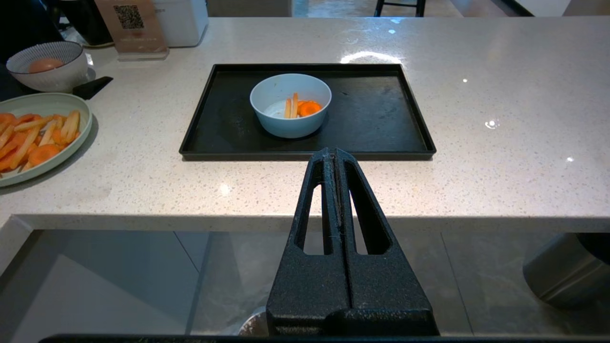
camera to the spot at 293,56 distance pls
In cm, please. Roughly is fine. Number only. 65
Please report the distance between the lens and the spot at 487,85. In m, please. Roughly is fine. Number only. 0.58
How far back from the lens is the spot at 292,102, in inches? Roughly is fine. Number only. 20
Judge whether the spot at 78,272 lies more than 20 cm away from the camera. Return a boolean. True
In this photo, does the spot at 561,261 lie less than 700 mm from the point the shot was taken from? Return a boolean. False
